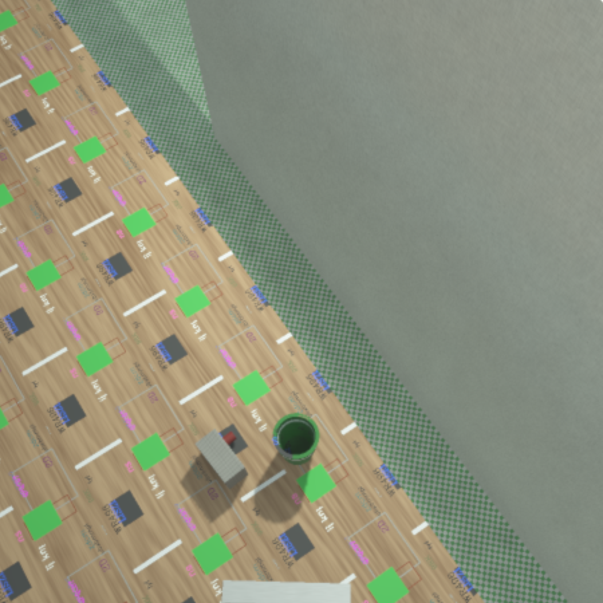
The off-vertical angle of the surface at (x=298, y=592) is 90°.
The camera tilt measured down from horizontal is 65°.
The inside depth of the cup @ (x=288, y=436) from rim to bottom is 2.8 inches.
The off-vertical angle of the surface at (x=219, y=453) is 90°.
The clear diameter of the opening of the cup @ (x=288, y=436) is 1.9 inches.
